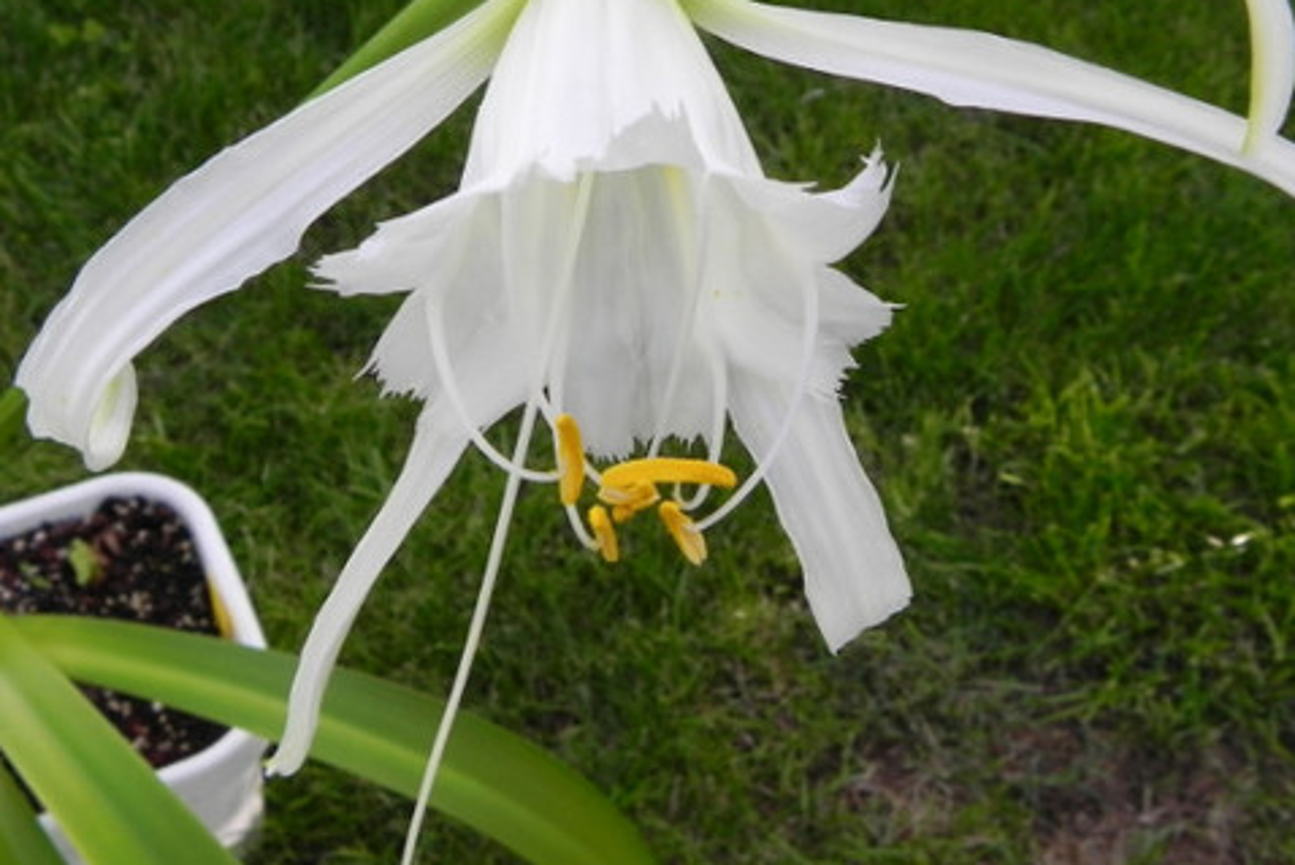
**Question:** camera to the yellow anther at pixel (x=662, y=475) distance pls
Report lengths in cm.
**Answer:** 30.3 cm

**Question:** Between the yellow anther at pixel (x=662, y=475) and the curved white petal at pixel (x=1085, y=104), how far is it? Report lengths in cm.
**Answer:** 6.7 cm

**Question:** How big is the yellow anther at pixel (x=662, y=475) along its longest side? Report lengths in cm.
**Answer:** 1.6 cm

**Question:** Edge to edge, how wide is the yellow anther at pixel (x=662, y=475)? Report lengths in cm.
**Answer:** 0.3 cm

